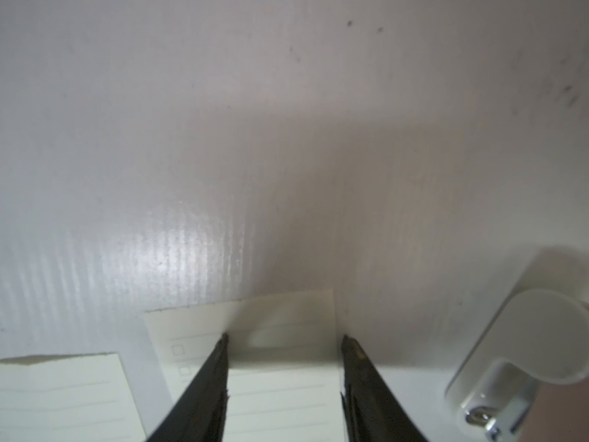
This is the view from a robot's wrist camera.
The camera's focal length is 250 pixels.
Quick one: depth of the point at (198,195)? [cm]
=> approximately 7.9 cm
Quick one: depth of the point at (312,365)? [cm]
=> approximately 10.3 cm
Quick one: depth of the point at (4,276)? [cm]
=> approximately 8.1 cm
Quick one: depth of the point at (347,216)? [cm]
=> approximately 8.5 cm
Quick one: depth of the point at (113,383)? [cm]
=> approximately 9.9 cm
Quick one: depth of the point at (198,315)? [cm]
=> approximately 9.3 cm
